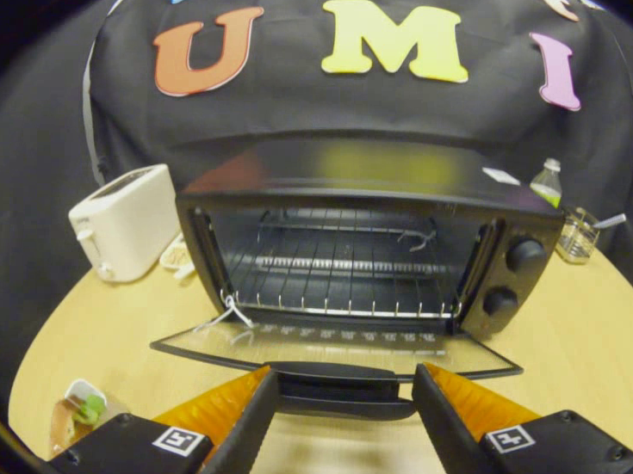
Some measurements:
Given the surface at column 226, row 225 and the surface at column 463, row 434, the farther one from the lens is the surface at column 226, row 225.
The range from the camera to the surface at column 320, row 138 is 62.0 centimetres.
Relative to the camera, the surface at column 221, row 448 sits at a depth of 6.1 centimetres.
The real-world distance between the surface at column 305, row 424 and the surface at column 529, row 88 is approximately 91.9 centimetres.
